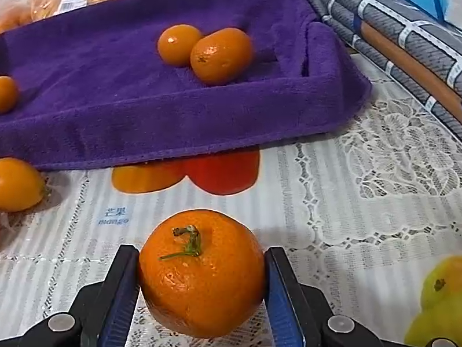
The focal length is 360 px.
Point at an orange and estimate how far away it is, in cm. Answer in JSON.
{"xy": [202, 268], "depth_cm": 9.8}
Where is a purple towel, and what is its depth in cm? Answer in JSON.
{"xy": [109, 80], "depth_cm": 26.9}
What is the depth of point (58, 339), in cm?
7.0
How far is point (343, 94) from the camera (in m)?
0.176
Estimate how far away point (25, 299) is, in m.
0.149
